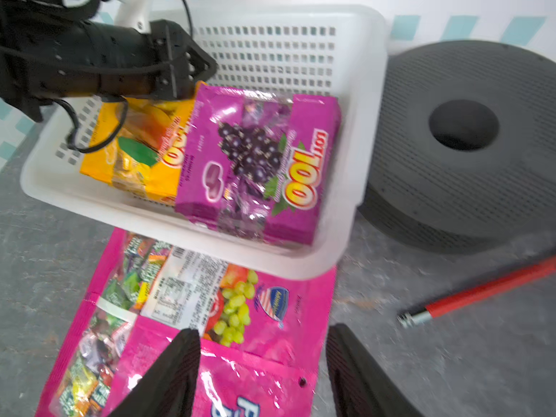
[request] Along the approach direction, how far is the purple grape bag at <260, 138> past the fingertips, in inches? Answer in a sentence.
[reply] For the fingertips to be even with the purple grape bag at <260, 138>, the arm must advance 7.4 in.
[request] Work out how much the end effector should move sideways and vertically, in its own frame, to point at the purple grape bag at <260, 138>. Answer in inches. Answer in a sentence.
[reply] The alignment correction needed for the purple grape bag at <260, 138> in the tool frame is 0.2 in left and 1.5 in up.
